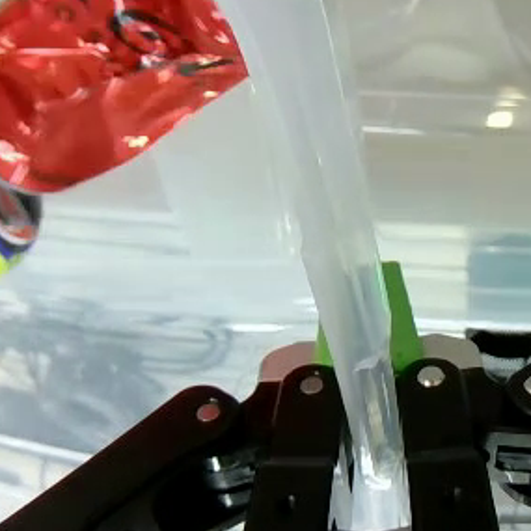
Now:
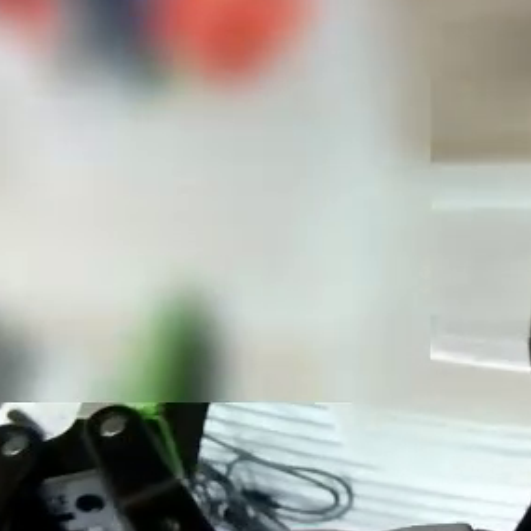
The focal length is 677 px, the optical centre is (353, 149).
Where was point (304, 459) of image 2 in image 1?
[166, 302]
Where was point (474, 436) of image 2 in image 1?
[394, 245]
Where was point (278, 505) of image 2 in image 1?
[143, 357]
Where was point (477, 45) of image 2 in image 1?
out of view
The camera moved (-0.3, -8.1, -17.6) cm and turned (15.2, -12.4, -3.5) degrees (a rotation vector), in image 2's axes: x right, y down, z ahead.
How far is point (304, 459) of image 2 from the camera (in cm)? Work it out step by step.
In image 1: (166, 302)
Lens distortion: too large to triangulate
Depth by eye ≈ 81.1 cm
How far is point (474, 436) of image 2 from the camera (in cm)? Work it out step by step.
In image 1: (394, 245)
Lens distortion: too large to triangulate
Depth by eye ≈ 51.8 cm
